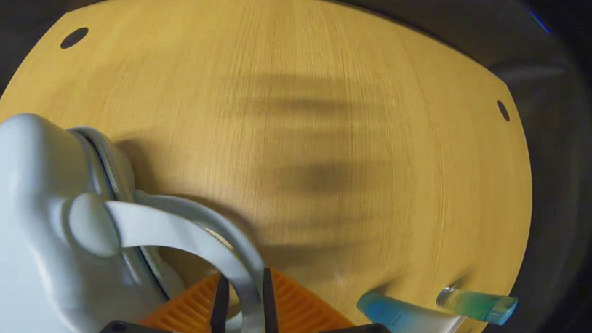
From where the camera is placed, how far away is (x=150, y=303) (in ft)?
0.316

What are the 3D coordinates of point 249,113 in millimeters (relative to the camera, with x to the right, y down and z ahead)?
(-41, -56, 206)

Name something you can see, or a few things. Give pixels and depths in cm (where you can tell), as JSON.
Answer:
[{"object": "light wooden tabletop", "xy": [294, 116], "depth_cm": 21.5}, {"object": "small white hard-shell suitcase", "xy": [11, 240]}, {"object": "teal cap", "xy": [501, 310]}]

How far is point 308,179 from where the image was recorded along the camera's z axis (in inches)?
8.14

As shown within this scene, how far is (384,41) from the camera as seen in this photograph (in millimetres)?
269

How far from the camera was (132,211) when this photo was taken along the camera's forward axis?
9.5 cm

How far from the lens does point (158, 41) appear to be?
201mm

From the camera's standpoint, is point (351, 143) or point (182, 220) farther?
point (351, 143)

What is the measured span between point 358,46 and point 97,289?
353 mm

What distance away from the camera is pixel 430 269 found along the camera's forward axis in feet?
0.730

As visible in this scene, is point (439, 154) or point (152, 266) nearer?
point (152, 266)

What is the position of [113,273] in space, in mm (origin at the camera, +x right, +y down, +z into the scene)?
(-91, 63, 80)

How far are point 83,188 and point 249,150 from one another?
0.138 m

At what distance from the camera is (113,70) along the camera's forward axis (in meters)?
0.183

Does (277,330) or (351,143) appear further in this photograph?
(351,143)

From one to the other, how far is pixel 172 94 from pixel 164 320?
0.212 m

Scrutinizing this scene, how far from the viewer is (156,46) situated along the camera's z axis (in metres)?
0.199

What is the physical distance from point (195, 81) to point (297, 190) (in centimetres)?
15.5
